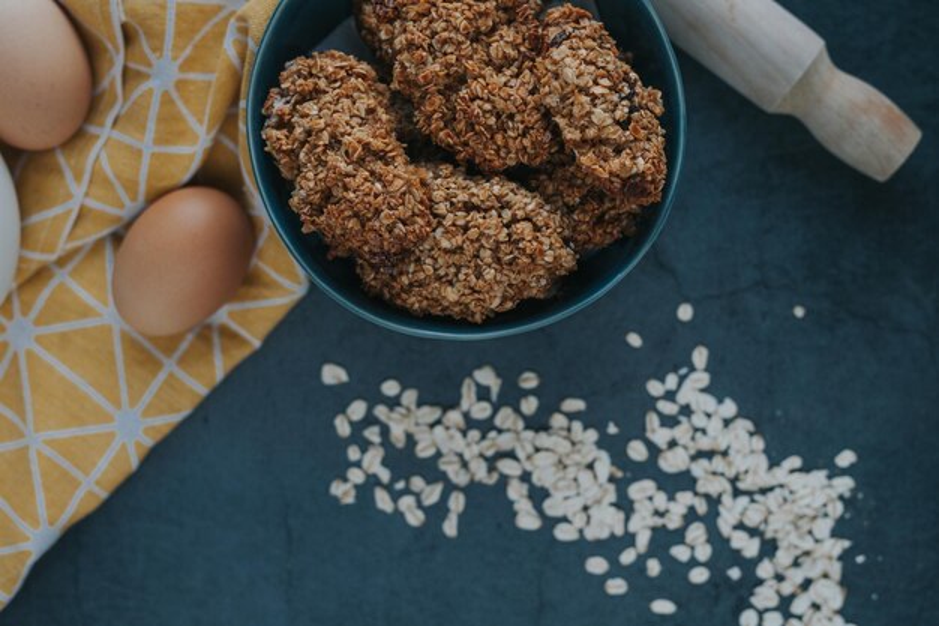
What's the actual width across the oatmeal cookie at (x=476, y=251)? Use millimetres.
~50 mm
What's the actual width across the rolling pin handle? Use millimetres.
~28 mm
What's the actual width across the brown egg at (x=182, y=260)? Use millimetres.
~45 mm
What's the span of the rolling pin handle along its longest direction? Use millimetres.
~50 mm
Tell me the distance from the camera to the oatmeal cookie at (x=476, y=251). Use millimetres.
~516 mm
